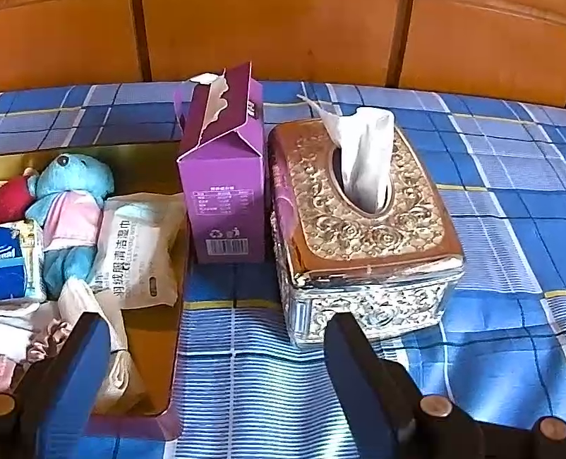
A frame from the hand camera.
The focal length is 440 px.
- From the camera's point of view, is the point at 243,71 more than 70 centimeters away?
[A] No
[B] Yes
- [A]
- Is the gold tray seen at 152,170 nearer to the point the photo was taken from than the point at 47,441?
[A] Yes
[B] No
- [B]
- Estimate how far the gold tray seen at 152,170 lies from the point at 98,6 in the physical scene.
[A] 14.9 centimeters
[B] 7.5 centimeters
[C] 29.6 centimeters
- [C]
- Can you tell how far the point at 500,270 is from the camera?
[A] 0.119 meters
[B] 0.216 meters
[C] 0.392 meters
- [C]
